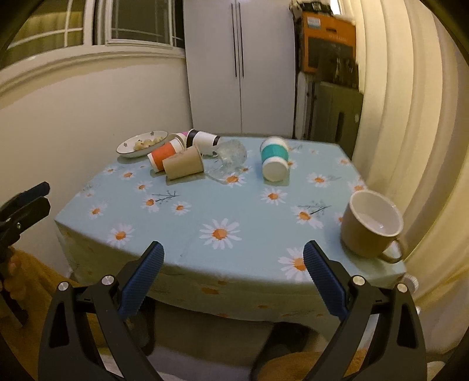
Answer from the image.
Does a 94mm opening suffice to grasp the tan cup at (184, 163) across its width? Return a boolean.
true
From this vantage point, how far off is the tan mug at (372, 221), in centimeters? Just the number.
24.4
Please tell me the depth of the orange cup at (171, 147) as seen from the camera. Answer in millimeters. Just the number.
432
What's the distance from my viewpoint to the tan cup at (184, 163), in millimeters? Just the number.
392
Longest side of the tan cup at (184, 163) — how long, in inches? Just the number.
3.5
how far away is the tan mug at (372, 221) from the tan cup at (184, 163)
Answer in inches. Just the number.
15.8
